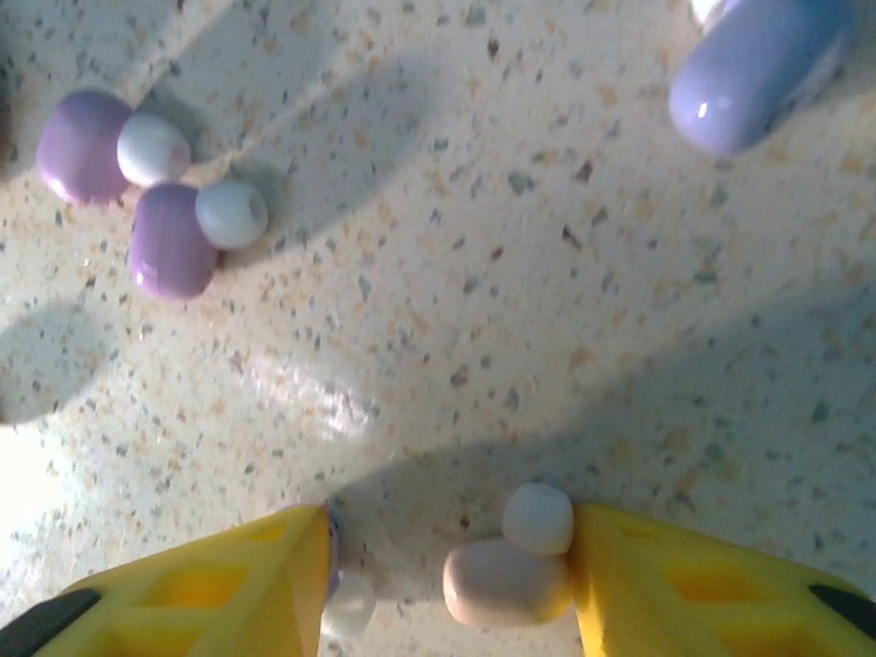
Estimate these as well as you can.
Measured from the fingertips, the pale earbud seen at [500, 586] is 1.3 centimetres away.
